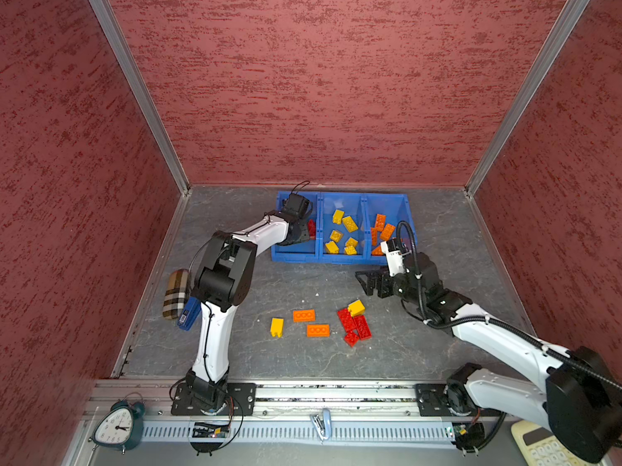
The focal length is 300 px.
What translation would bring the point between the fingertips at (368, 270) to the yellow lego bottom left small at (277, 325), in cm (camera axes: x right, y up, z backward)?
-26.0, -15.9, -0.7
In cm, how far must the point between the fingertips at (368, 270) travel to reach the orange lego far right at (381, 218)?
31.8
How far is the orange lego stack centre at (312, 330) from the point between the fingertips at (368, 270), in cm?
23.9
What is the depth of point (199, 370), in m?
0.645
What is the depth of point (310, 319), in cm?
89.2
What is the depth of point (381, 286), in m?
0.744
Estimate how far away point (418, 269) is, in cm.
62.8
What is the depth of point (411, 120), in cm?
102.5
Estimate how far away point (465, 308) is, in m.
0.595
